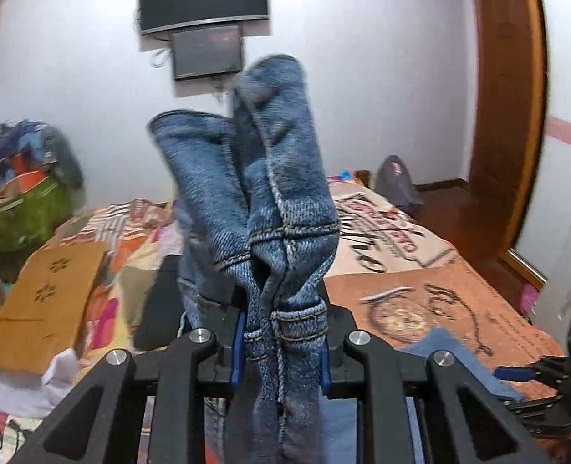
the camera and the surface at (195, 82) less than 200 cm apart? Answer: yes
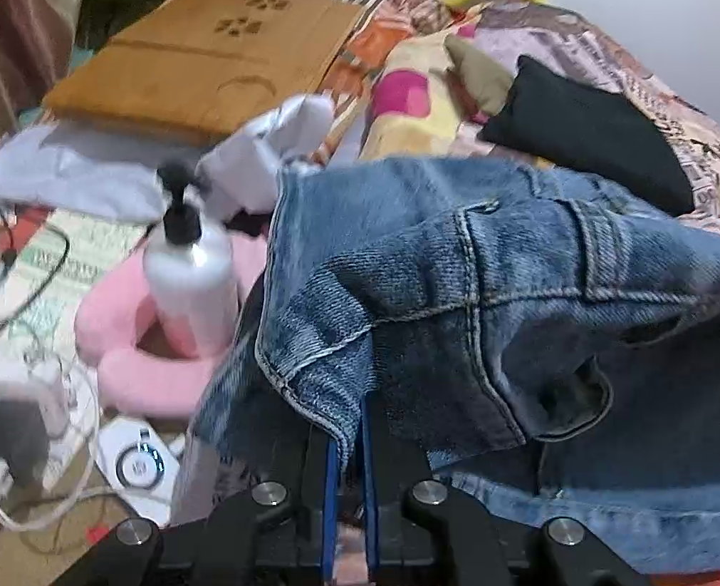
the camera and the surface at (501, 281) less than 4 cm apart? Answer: no
